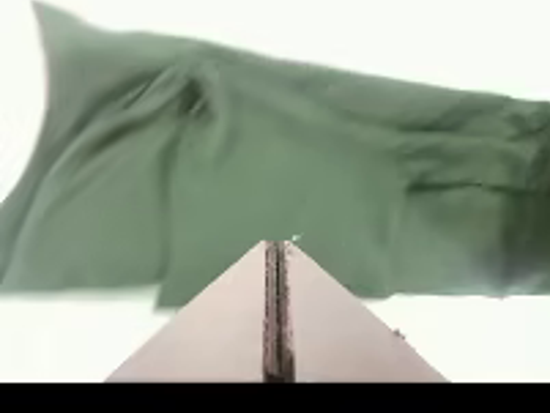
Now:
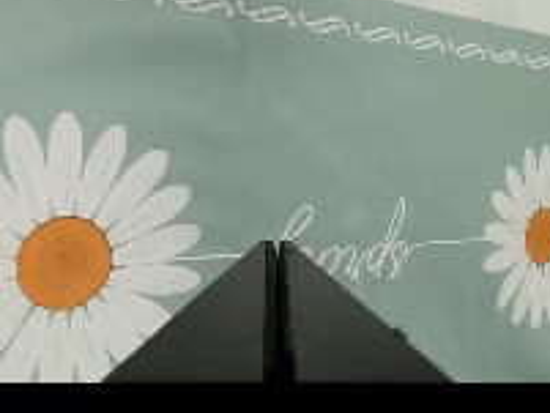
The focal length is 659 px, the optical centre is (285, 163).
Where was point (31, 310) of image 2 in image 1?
out of view
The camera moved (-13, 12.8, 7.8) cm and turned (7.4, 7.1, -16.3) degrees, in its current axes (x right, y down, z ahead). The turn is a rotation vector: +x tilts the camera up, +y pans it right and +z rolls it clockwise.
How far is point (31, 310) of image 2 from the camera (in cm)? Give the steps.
Same point in image 1: out of view, so can't triangulate
Estimated depth ≈ 25.7 cm
